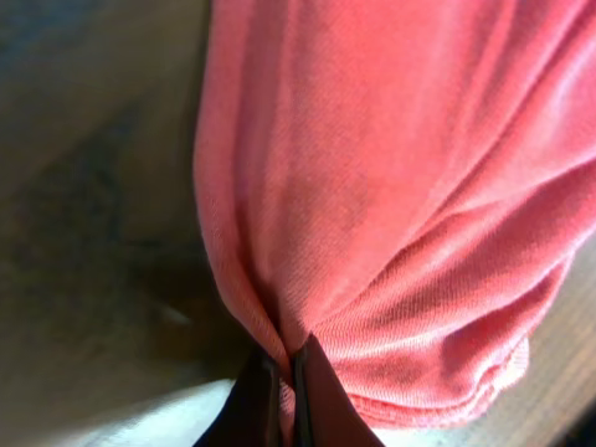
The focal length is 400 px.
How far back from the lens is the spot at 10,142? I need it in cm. 6.8 cm.
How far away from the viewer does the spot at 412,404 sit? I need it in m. 0.124 m.
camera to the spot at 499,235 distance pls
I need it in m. 0.123 m.
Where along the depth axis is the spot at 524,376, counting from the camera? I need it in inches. 5.7 in.
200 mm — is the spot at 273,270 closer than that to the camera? Yes.
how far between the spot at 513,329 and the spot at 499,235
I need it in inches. 1.3 in.
